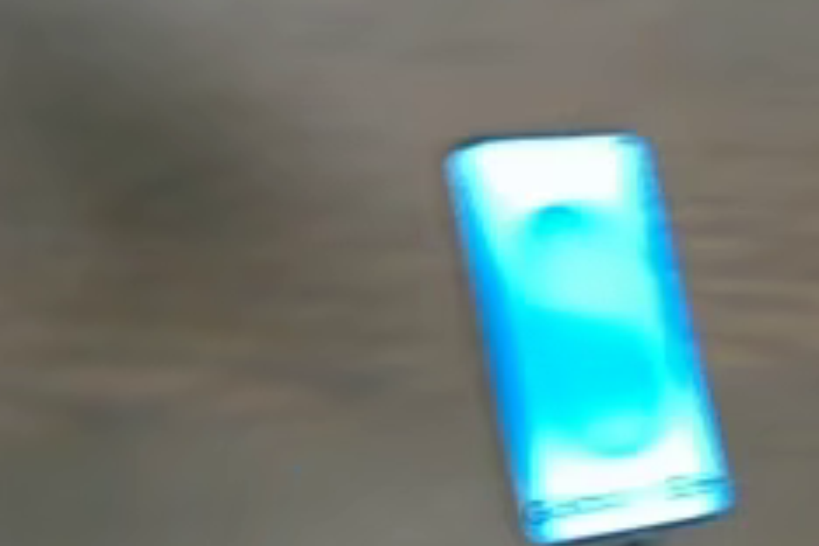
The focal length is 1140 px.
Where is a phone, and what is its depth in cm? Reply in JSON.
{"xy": [607, 418], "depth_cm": 41.7}
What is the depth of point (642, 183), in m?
0.451
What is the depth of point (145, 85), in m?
0.408
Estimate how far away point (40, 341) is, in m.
0.371
